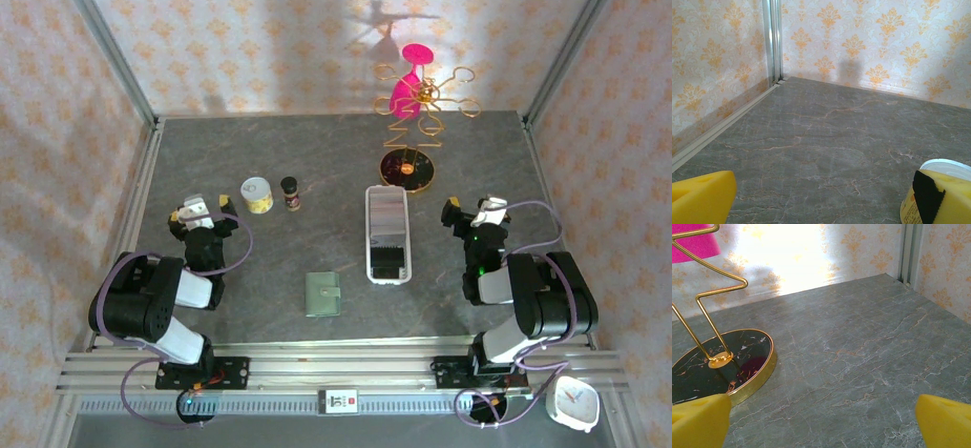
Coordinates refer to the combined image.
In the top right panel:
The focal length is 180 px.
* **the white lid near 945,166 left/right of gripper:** Right
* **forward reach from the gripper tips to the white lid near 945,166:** 7.4 cm
